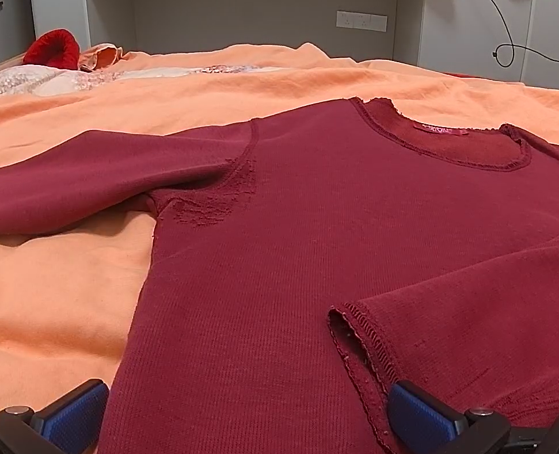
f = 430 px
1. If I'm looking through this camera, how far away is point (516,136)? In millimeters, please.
403 mm
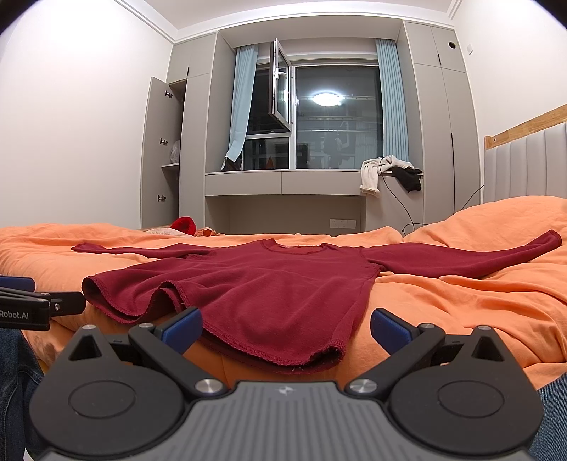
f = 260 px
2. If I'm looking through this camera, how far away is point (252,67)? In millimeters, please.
2419 mm
